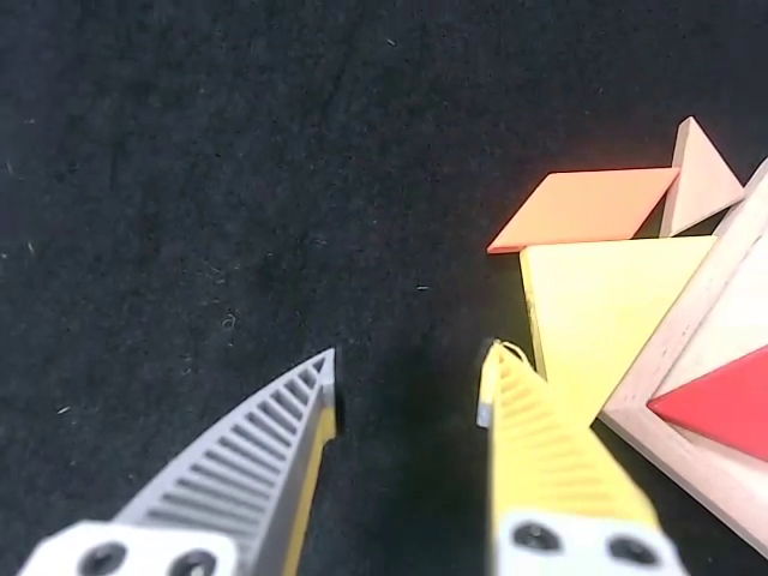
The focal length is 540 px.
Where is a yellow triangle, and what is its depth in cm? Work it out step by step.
Position in the image: (598, 297)
Opposite edges: (526, 248), (650, 333)
Apparent size = √((650 − 526)² + (333 − 248)²) = 150 px
Physical size ≈ 4.8 cm
Distance = focal length × physical size / apparent size = 540 × 4.8 / 150 = 17.3 cm
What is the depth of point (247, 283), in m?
0.18
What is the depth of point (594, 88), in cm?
20.3
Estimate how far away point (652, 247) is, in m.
0.19
